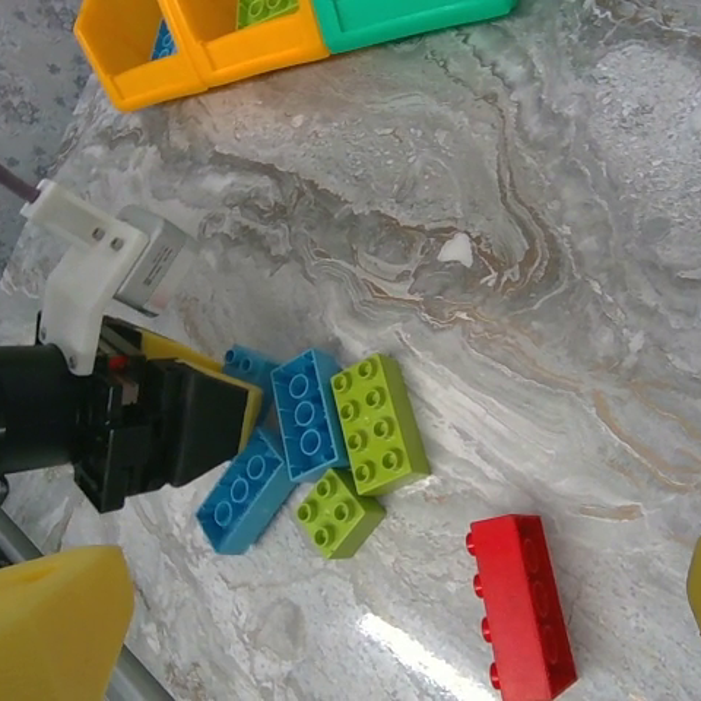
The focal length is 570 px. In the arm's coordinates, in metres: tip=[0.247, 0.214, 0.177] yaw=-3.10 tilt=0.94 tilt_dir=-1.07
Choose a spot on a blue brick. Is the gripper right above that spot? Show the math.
Blue brick: pixel (316, 449)
Spot straight below the gripper: (624, 563)
Error right in the picture ≈ -0.136 m
Error up in the picture ≈ 0.058 m
Picture right, in the arm's axes = (cos(yaw), sin(yaw)) = (cos(-3.10), sin(-3.10)) = (-0.999, -0.042)
Picture up, in the arm's axes = (-sin(yaw), cos(yaw)) = (0.042, -0.999)
Move = error right × picture right + error up × picture up = -0.136 × (-0.999, -0.042) + 0.058 × (0.042, -0.999) = (0.138, -0.052) m
Goal = tip + move = (0.247, 0.214) + (0.138, -0.052) = (0.385, 0.162) m
Distance to move = √(0.138² + (-0.052)²) = 0.147 m
Lined up (within 0.02 m)? 0.147 ≥ 0.02, so no
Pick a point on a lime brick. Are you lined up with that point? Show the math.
Lime brick: pixel (374, 405)
Spot straight below the gripper: (624, 563)
Error right in the picture ≈ -0.102 m
Error up in the picture ≈ 0.075 m
Picture right, in the arm's axes = (cos(yaw), sin(yaw)) = (cos(-3.10), sin(-3.10)) = (-0.999, -0.042)
Picture up, in the arm's axes = (-sin(yaw), cos(yaw)) = (0.042, -0.999)
Move = error right × picture right + error up × picture up = -0.102 × (-0.999, -0.042) + 0.075 × (0.042, -0.999) = (0.105, -0.071) m
Goal = tip + move = (0.247, 0.214) + (0.105, -0.071) = (0.352, 0.143) m
Distance to move = √(0.105² + (-0.071)²) = 0.127 m
Lined up (within 0.02 m)? 0.127 ≥ 0.02, so no
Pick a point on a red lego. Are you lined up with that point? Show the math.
Red lego: pixel (533, 668)
Spot straight below the gripper: (624, 563)
Error right in the picture ≈ -0.029 m
Error up in the picture ≈ -0.034 m
Picture right, in the arm's axes = (cos(yaw), sin(yaw)) = (cos(-3.10), sin(-3.10)) = (-0.999, -0.042)
Picture up, in the arm's axes = (-sin(yaw), cos(yaw)) = (0.042, -0.999)
Move = error right × picture right + error up × picture up = -0.029 × (-0.999, -0.042) + (-0.034) × (0.042, -0.999) = (0.028, 0.035) m
Goal = tip + move = (0.247, 0.214) + (0.028, 0.035) = (0.275, 0.249) m
Distance to move = √(0.028² + 0.035²) = 0.045 m
Lined up (within 0.02 m)? 0.045 ≥ 0.02, so no
